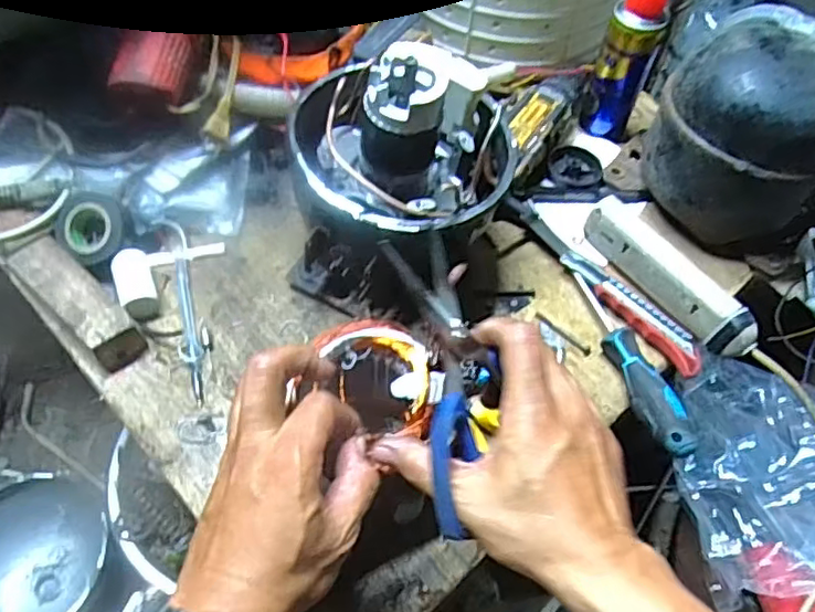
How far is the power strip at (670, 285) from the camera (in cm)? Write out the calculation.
Edges: (590, 212), (752, 348)
Physical span parallel to the image plane ≈ 18.6 cm
Span in pixels = √((752 − 590)² + (348 − 212)²) = 212 px
Focal length ≈ 660 px
Distance = focal length × physical span / span in pixels = 660 × 18.6 / 212 = 57.9 cm
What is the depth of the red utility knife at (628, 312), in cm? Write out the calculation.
Edges: (569, 250), (700, 369)
Physical span parallel to the image plane ≈ 15.6 cm
Span in pixels = √((700 − 569)² + (369 − 250)²) = 177 px
Distance = focal length × physical span / span in pixels = 660 × 15.6 / 177 = 58.2 cm
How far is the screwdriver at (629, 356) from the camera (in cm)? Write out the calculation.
Edges: (571, 270), (693, 453)
Physical span parallel to the image plane ≈ 18.2 cm
Span in pixels = √((693 − 571)² + (453 − 270)²) = 220 px
Distance = focal length × physical span / span in pixels = 660 × 18.2 / 220 = 54.6 cm
